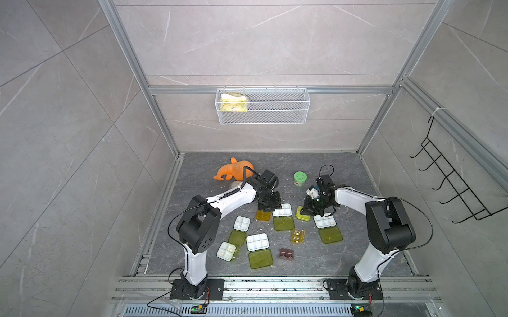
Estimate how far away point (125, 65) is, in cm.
82.1
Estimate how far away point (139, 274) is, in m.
0.814
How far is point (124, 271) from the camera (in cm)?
80.4
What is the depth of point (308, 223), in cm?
93.3
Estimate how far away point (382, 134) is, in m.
1.080
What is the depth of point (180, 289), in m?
0.746
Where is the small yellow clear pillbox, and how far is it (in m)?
(298, 235), 0.884 m
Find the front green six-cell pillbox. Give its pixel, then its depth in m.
(261, 256), 0.835 m
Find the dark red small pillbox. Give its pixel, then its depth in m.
(285, 253), 0.837 m
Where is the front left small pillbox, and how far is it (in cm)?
(226, 250), 83.3 cm
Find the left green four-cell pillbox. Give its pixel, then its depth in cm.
(241, 225), 91.1 cm
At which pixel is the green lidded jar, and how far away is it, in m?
(299, 178), 1.043 m
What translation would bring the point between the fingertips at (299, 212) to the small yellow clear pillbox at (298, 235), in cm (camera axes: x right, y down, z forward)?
-2.0, 9.3, -5.4
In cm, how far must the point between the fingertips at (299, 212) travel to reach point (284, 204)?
8.6
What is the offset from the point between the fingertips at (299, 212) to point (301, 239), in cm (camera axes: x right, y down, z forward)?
-0.7, 10.7, -6.2
